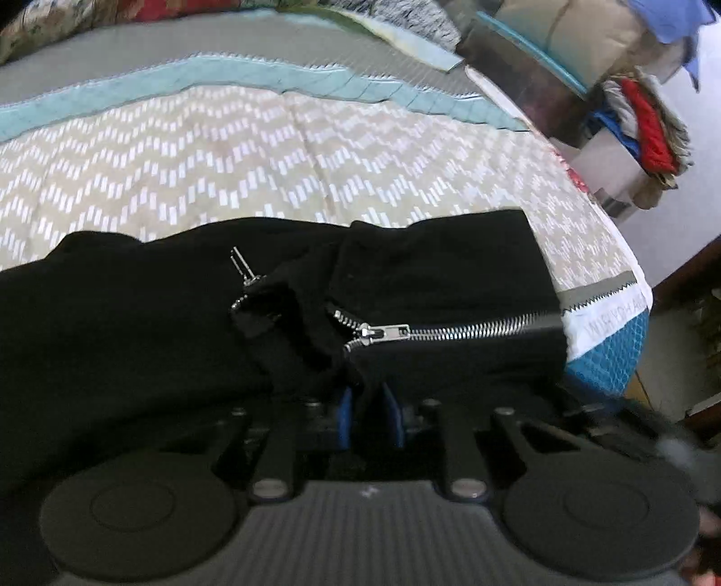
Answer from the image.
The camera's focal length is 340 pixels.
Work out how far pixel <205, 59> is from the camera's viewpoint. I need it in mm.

259mm.

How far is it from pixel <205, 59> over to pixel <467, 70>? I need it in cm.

54.6cm.

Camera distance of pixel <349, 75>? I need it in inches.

13.2in.

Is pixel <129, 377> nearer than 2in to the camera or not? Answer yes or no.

No.

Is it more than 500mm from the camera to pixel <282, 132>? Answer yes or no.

No.

